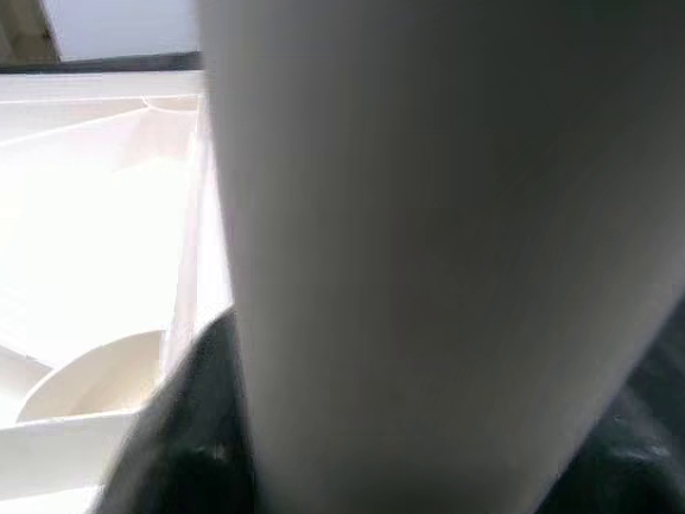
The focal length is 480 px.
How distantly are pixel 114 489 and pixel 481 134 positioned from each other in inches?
2.26

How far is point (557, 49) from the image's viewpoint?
1.50 inches

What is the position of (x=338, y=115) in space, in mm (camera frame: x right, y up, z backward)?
(0, 13, -44)

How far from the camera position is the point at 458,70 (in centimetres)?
4.0

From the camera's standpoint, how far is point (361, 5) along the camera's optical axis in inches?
1.55

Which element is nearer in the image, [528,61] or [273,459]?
[528,61]

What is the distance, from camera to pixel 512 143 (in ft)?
0.137

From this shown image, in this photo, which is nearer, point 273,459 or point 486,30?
point 486,30

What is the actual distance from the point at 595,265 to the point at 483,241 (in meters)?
0.012

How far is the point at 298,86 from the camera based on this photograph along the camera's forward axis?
1.74 inches

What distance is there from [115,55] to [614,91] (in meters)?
0.418

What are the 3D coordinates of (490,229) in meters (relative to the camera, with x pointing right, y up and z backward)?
(0.014, 0.003, -0.046)

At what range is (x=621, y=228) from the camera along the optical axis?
4.7 centimetres

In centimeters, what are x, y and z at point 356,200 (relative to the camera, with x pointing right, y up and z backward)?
(0.1, 0.5, -4.6)

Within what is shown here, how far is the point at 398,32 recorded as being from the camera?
4.0cm

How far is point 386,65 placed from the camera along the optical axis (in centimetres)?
4.1

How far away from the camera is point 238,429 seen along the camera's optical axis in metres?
0.060
